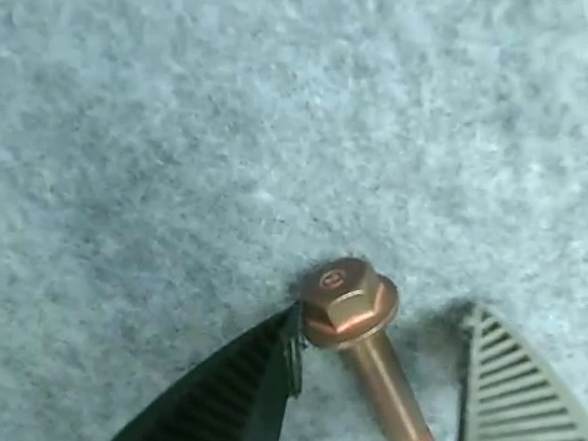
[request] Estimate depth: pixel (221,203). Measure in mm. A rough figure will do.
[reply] About 113 mm.
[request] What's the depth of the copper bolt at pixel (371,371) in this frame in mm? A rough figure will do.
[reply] About 113 mm.
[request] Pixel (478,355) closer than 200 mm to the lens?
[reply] Yes.
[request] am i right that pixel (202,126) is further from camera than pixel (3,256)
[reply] No.
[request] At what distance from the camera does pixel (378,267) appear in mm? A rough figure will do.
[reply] About 114 mm.
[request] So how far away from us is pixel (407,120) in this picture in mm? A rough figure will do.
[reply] About 100 mm.
